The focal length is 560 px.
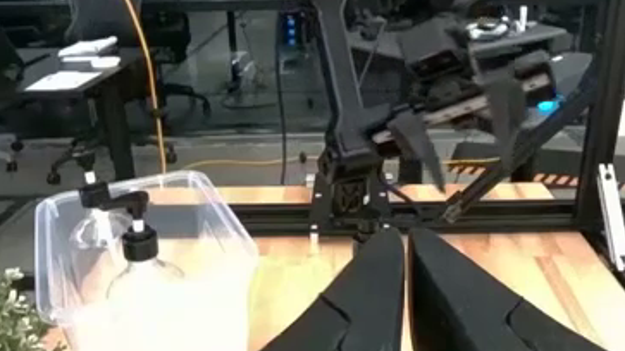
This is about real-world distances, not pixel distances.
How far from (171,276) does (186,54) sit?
331.5 centimetres

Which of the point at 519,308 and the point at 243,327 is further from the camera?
the point at 243,327

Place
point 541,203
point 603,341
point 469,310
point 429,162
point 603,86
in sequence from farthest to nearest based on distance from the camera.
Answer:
1. point 541,203
2. point 603,86
3. point 603,341
4. point 429,162
5. point 469,310

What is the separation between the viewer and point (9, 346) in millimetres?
409

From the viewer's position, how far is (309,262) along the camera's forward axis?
0.781 m

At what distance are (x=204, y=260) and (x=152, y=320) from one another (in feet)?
0.327

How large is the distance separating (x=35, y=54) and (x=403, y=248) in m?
2.722

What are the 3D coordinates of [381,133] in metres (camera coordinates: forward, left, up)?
(0.544, -0.068, 0.042)

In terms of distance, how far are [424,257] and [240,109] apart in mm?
3763

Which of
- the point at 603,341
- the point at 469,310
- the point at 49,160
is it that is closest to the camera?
the point at 469,310

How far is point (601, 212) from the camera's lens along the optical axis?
2.503ft

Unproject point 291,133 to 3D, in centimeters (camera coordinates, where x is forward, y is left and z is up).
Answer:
(362.5, 12.7, 27.4)

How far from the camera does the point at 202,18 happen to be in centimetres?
358.4

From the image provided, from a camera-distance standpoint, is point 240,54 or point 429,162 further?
point 240,54

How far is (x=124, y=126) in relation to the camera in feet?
7.945

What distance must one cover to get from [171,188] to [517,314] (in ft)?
2.038

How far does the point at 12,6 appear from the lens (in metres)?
3.468

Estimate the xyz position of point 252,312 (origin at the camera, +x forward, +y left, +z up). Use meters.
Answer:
(0.682, 0.071, -0.164)

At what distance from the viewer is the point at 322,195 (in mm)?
863

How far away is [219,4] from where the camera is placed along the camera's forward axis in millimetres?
3516

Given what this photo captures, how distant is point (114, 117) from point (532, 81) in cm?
213.2

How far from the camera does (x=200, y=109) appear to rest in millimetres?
3798

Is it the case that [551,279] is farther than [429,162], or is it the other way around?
[551,279]
